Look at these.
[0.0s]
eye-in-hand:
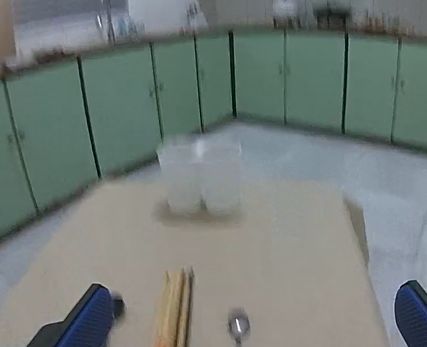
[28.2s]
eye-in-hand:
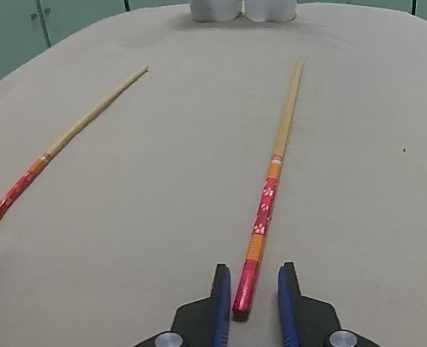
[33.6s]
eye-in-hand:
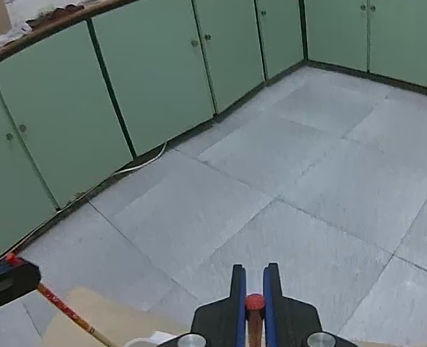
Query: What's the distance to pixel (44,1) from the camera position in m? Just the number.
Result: 1.52
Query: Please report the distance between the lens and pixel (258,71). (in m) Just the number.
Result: 1.97
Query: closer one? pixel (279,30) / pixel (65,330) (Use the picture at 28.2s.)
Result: pixel (65,330)
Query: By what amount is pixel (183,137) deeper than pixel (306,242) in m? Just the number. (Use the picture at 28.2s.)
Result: 0.08
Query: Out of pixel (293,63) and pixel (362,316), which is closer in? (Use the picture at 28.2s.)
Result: pixel (362,316)
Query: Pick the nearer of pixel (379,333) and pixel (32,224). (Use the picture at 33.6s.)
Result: pixel (379,333)
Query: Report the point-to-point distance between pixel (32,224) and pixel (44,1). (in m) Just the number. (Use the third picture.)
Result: 1.12
